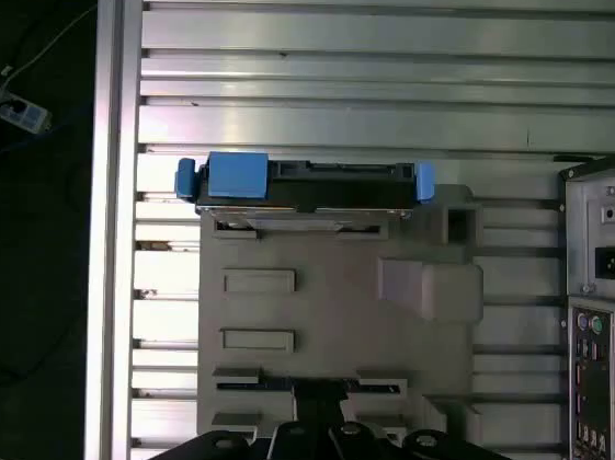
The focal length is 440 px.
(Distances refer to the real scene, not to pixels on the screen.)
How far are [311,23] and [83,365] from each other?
113.1cm

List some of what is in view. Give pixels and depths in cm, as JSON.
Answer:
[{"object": "power strip", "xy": [6, 103], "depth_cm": 114.1}, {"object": "fixture", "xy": [323, 297], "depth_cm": 34.4}]

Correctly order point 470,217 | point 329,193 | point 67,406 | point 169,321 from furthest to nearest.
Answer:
point 67,406 → point 169,321 → point 470,217 → point 329,193

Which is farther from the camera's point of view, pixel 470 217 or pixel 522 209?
pixel 522 209

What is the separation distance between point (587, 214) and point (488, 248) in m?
0.079

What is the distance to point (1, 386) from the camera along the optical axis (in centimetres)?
112.8

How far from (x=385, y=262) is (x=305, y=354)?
0.313 ft

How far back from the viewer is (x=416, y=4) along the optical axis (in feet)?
1.211

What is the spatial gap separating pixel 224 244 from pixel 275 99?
128mm

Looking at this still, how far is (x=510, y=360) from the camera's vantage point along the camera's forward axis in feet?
1.175

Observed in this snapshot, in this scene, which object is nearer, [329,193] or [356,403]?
[329,193]

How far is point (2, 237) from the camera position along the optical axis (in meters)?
1.143

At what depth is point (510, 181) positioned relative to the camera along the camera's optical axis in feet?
1.197

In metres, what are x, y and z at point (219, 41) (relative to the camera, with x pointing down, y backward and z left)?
(-0.158, -0.361, 0.073)

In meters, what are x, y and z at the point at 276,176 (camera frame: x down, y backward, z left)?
(-0.024, -0.200, 0.014)

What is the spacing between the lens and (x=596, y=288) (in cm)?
34.1

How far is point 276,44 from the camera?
0.363 meters

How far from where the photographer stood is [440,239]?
1.053ft
